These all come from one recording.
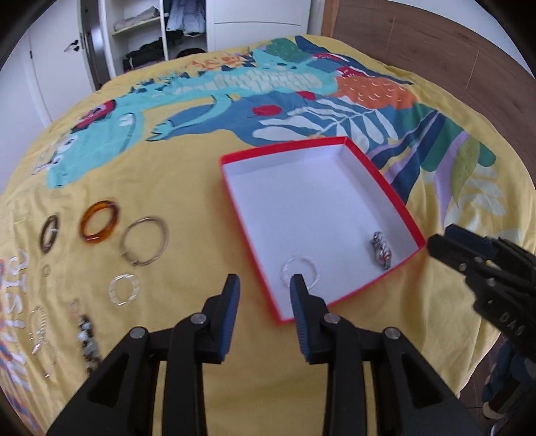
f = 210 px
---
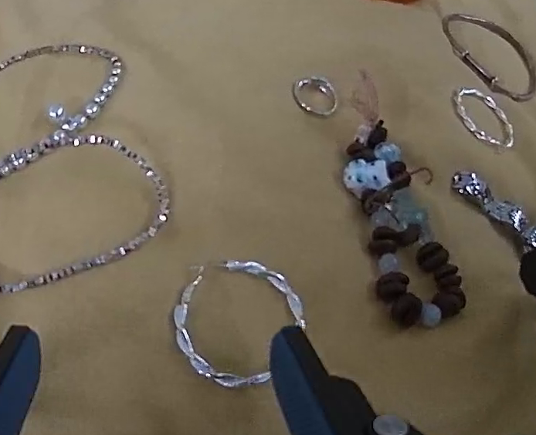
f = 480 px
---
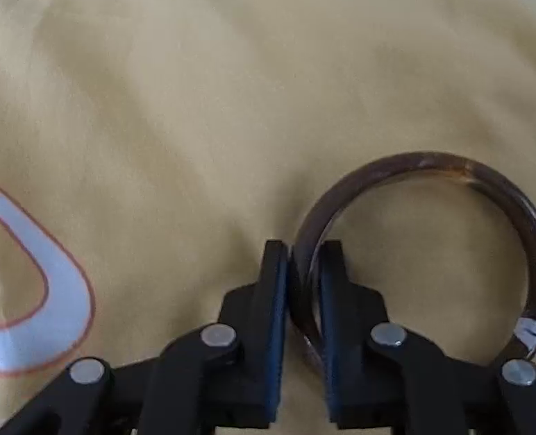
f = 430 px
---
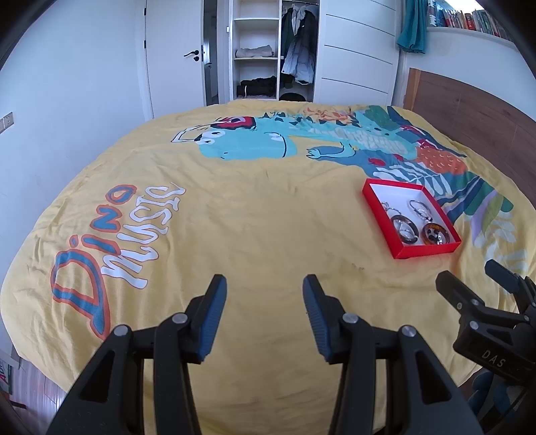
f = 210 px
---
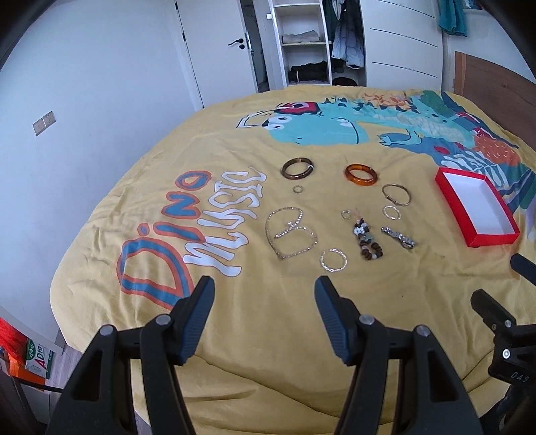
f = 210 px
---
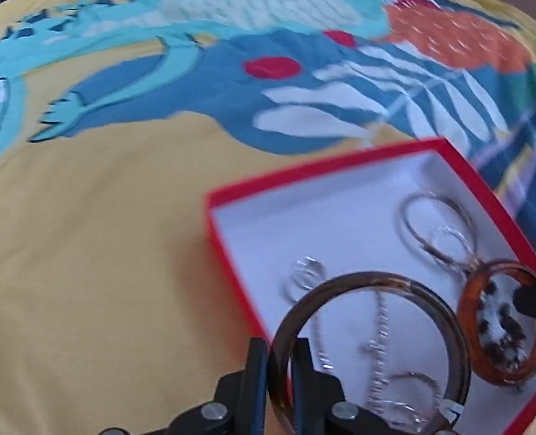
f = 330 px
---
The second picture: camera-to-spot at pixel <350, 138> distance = 189 mm
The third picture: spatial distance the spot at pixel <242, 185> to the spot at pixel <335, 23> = 65 mm
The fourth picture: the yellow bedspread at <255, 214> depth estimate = 397 mm
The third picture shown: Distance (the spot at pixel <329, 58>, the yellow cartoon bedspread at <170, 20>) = 60 mm
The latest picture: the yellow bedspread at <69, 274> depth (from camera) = 180 mm
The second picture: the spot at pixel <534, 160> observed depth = 214 mm
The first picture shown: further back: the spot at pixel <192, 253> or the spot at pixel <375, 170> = the spot at pixel <375, 170>
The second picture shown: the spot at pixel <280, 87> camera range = 195 mm
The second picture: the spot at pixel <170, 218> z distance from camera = 151 mm
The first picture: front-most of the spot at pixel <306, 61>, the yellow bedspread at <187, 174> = the yellow bedspread at <187, 174>
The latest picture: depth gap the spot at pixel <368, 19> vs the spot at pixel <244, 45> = 112 mm
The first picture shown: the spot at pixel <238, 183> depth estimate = 272 mm
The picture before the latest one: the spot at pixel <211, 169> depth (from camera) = 512 mm
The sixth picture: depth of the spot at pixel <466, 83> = 365 mm
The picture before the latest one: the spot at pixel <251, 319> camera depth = 245 mm
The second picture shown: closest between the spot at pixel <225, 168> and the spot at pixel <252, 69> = the spot at pixel <225, 168>
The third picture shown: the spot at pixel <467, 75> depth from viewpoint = 125 mm
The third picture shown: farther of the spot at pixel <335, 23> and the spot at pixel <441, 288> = the spot at pixel <335, 23>
